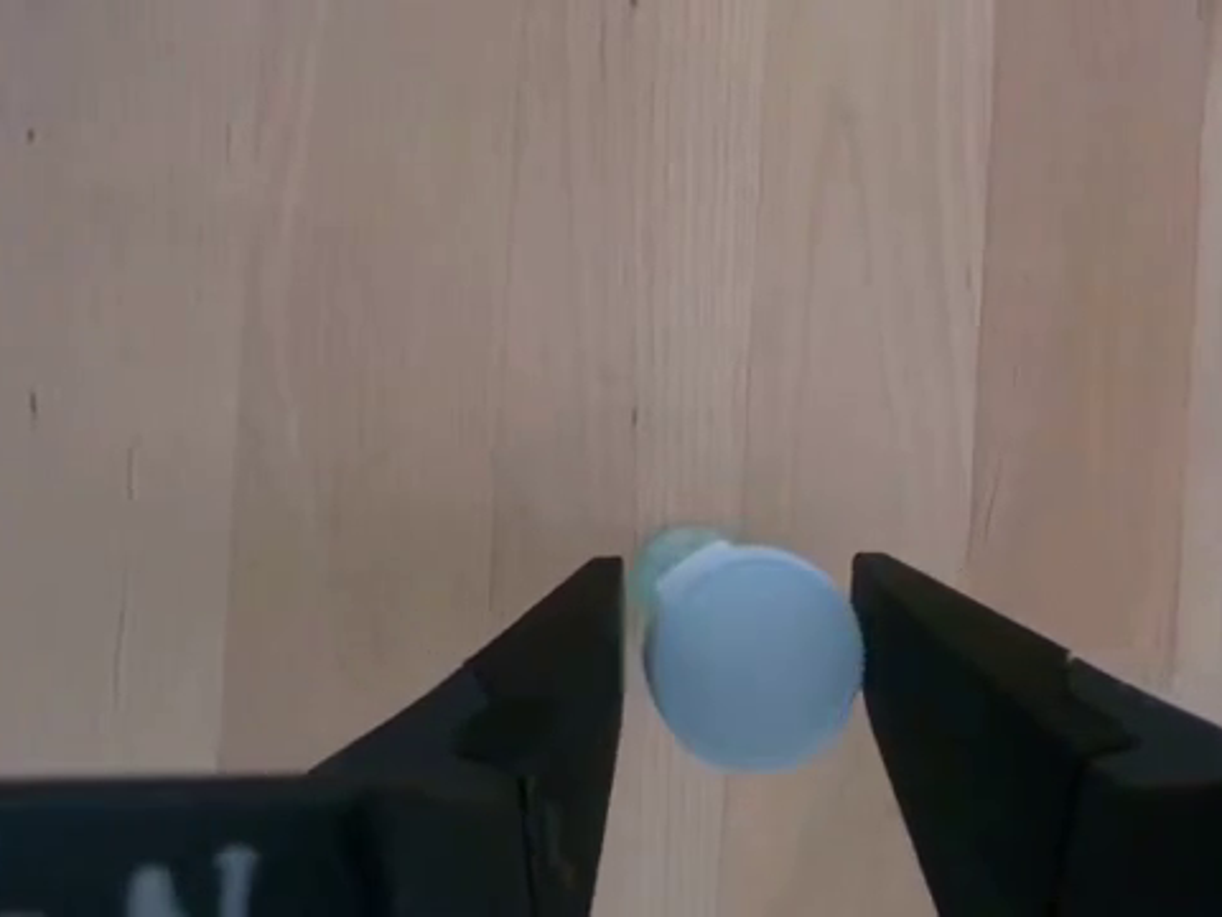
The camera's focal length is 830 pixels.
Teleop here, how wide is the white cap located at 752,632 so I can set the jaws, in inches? about 1.0 in
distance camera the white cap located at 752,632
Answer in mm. about 96 mm
